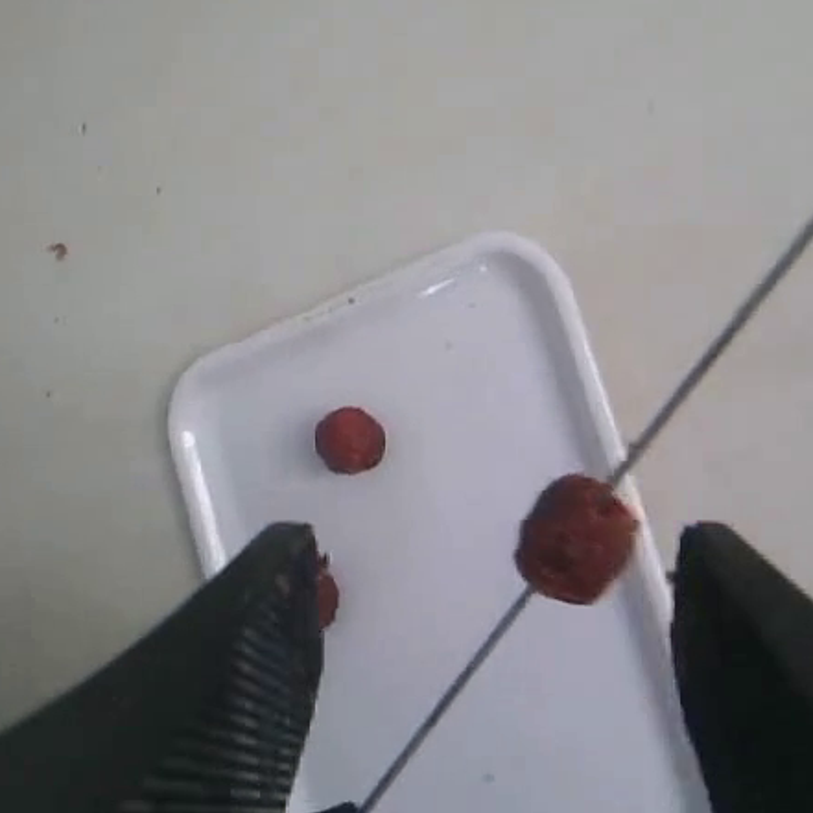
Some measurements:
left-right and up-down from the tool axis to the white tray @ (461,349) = 1.1 cm left; 4.8 cm down.
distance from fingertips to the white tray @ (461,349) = 21.8 cm.
